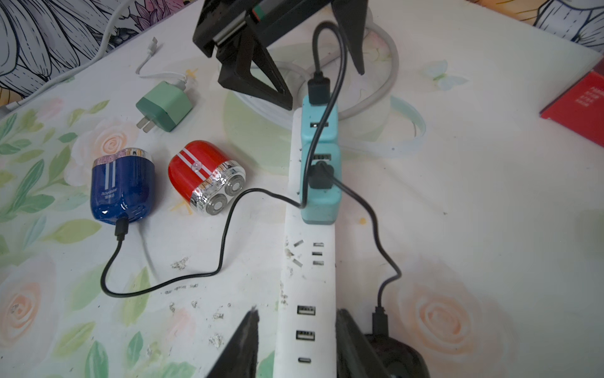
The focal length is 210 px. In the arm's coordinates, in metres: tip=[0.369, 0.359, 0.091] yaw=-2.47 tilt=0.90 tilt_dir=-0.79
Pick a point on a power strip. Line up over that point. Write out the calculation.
Power strip: pixel (310, 277)
Spot straight below the gripper: (308, 313)
Offset right in the picture ≈ 0.001 m
Offset up in the picture ≈ 0.021 m
Picture right, in the arm's axes = (cos(yaw), sin(yaw)) = (cos(-2.47), sin(-2.47)) = (-0.783, -0.622)
Picture up, in the arm's axes = (-sin(yaw), cos(yaw)) = (0.622, -0.783)
Move = offset right × picture right + offset up × picture up = 0.001 × (-0.783, -0.622) + 0.021 × (0.622, -0.783) = (0.012, -0.017) m
Target = tip + move = (0.369, 0.359) + (0.012, -0.017) = (0.381, 0.342) m
Distance to move = √(0.012² + (-0.017)²) = 0.021 m
Already lined up (within 0.02 m)? 0.021 ≥ 0.02, so no
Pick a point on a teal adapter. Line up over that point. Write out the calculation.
Teal adapter: pixel (330, 133)
Spot straight below the gripper: (308, 313)
Offset right in the picture ≈ 0.020 m
Offset up in the picture ≈ 0.101 m
Picture right, in the arm's axes = (cos(yaw), sin(yaw)) = (cos(-2.47), sin(-2.47)) = (-0.783, -0.622)
Picture up, in the arm's axes = (-sin(yaw), cos(yaw)) = (0.622, -0.783)
Move = offset right × picture right + offset up × picture up = 0.020 × (-0.783, -0.622) + 0.101 × (0.622, -0.783) = (0.047, -0.092) m
Target = tip + move = (0.369, 0.359) + (0.047, -0.092) = (0.416, 0.267) m
Distance to move = √(0.047² + (-0.092)²) = 0.103 m
Already lined up (within 0.02 m)? 0.103 ≥ 0.02, so no
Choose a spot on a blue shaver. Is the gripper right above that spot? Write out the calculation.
Blue shaver: pixel (123, 186)
Spot straight below the gripper: (308, 313)
Offset right in the picture ≈ -0.172 m
Offset up in the picture ≈ 0.097 m
Picture right, in the arm's axes = (cos(yaw), sin(yaw)) = (cos(-2.47), sin(-2.47)) = (-0.783, -0.622)
Picture up, in the arm's axes = (-sin(yaw), cos(yaw)) = (0.622, -0.783)
Move = offset right × picture right + offset up × picture up = -0.172 × (-0.783, -0.622) + 0.097 × (0.622, -0.783) = (0.195, 0.031) m
Target = tip + move = (0.369, 0.359) + (0.195, 0.031) = (0.564, 0.390) m
Distance to move = √(0.195² + 0.031²) = 0.197 m
Lined up (within 0.02 m)? 0.197 ≥ 0.02, so no
